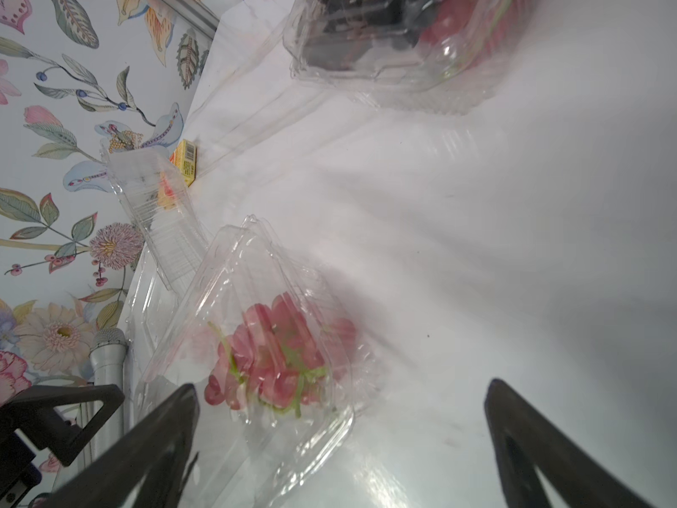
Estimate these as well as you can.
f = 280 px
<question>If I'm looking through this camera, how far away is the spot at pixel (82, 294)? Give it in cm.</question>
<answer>55.5</answer>
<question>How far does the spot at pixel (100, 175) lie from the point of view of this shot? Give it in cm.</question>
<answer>52.2</answer>
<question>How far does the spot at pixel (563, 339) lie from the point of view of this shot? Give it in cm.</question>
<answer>11.7</answer>
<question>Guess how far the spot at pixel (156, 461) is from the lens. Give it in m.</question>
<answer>0.077</answer>
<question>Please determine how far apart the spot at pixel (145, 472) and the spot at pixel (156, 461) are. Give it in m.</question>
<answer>0.004</answer>
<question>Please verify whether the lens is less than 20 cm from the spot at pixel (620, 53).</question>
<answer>Yes</answer>
